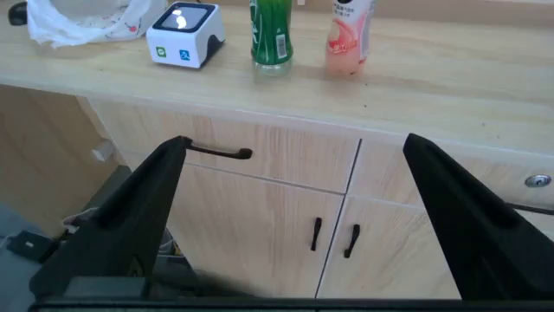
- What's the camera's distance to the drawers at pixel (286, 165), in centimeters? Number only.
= 47.1
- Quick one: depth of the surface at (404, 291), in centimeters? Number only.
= 81.5
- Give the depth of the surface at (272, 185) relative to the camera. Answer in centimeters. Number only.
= 53.5
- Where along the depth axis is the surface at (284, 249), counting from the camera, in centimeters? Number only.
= 79.5
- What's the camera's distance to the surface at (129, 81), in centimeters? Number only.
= 49.1
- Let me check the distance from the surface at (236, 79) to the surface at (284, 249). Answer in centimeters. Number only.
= 51.1
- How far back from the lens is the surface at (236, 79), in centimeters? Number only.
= 48.1
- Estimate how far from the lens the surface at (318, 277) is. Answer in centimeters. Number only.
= 91.3
